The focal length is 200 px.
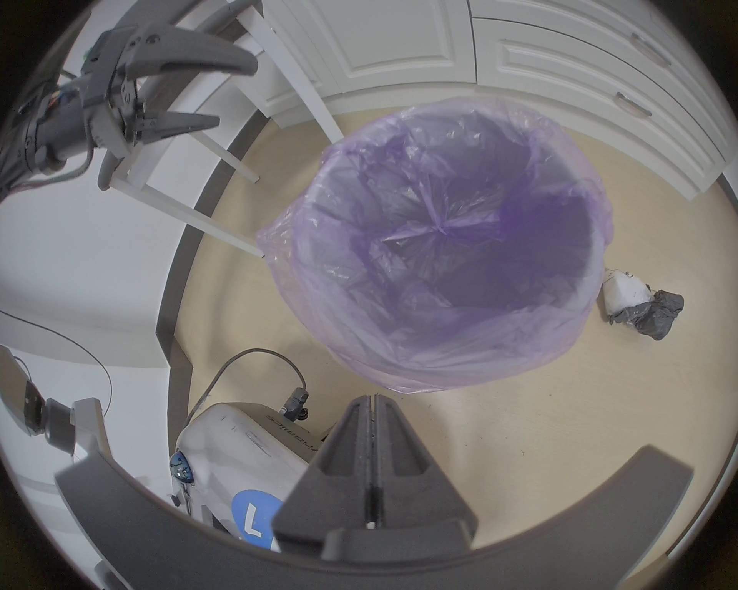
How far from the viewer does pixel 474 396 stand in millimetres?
286

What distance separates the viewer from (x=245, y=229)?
601 millimetres

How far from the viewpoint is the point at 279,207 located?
1.813ft

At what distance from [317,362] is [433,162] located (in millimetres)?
398

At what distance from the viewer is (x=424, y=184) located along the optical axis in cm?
18.9

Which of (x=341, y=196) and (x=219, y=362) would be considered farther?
(x=219, y=362)

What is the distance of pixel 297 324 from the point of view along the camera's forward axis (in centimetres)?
44.1

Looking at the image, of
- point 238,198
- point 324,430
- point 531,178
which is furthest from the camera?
point 238,198

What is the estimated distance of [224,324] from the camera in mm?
552

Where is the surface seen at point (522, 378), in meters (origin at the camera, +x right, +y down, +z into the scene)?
(0.252, 0.135, 0.264)

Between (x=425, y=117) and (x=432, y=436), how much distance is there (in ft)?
1.461

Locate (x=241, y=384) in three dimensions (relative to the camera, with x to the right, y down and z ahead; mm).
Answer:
(-360, 250, 478)

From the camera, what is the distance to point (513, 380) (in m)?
0.268

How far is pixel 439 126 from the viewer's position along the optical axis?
0.148 meters

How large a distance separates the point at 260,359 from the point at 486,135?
0.596 meters

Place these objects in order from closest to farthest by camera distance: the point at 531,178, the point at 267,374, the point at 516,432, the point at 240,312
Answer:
the point at 531,178 < the point at 516,432 < the point at 267,374 < the point at 240,312

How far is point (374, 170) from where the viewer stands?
188 millimetres

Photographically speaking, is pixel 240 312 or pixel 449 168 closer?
pixel 449 168

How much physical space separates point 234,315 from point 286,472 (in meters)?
0.535

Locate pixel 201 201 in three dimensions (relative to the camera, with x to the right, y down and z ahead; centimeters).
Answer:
(-74.5, -42.1, 67.1)

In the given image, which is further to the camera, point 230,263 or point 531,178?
point 230,263

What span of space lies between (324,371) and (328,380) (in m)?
0.021

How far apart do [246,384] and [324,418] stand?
0.267 meters
